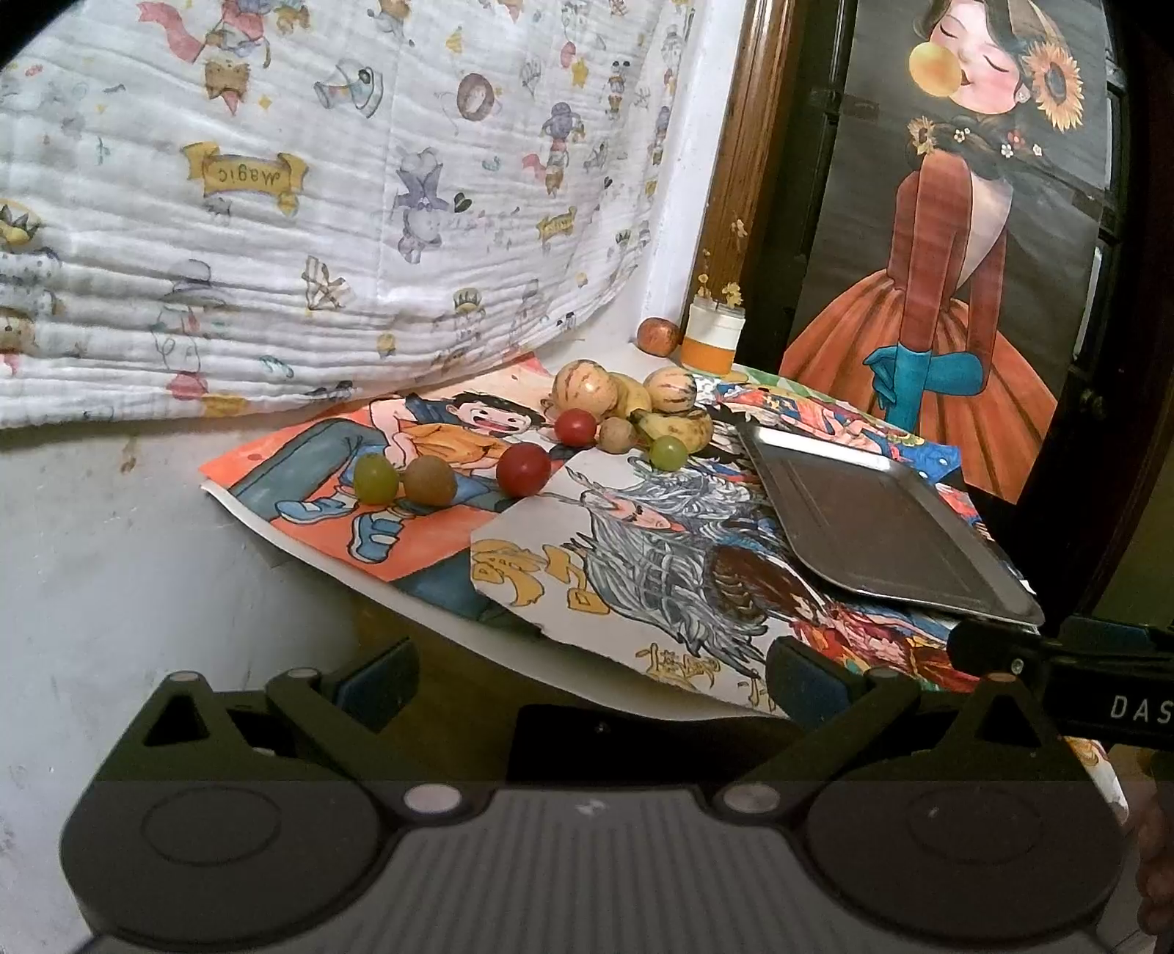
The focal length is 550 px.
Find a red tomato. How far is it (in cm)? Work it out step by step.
Position in the image: (523, 468)
Edge pixels: (507, 494), (539, 446)
Size in the image = sqrt((539 - 507)^2 + (494 - 446)^2) = 58 px
Actual size: about 3.1 cm
Depth = focal length * actual size / size in the image = 550 * 3.1 / 58 = 29.4 cm
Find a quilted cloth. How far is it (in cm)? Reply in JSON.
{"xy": [254, 203], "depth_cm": 18.7}
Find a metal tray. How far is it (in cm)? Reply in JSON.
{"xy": [858, 514], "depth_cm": 39.3}
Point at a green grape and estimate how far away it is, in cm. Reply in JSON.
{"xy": [376, 481], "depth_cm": 25.5}
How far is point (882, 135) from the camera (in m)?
0.744
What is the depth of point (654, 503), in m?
0.330
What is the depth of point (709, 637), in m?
0.204
